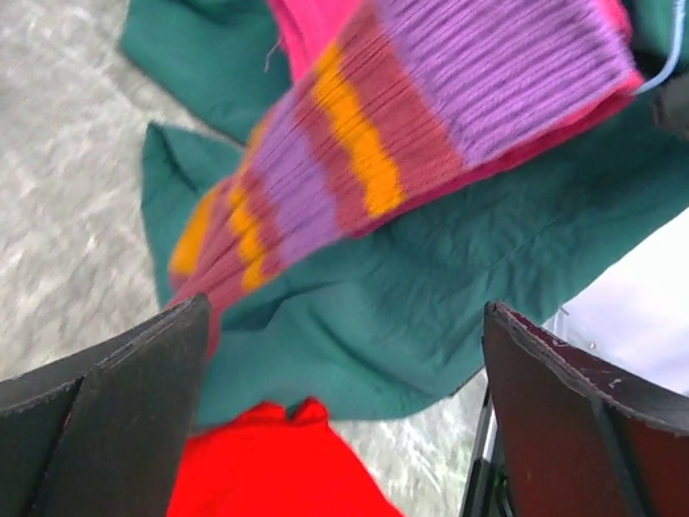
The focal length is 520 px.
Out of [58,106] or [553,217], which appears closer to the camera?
[553,217]

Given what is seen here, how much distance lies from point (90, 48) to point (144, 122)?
90mm

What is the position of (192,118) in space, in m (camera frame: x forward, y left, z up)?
(0.495, 0.144, 0.134)

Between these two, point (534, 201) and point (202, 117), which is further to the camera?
point (202, 117)

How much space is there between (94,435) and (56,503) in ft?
0.04

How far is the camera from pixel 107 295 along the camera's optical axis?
36.3 cm

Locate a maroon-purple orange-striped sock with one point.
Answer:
(381, 127)

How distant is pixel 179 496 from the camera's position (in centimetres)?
28.0

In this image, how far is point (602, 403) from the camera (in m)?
0.07

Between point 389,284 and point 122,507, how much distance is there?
324mm

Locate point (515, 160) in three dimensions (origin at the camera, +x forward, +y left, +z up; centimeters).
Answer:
(31.6, -10.6, 6.1)

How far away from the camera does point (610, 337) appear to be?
667 millimetres

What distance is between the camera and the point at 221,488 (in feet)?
0.95

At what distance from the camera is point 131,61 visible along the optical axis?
49.0cm

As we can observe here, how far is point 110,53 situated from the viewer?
485 mm

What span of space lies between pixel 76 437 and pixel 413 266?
0.33 meters

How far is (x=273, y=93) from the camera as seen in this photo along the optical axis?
1.651 ft

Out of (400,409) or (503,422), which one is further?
(400,409)
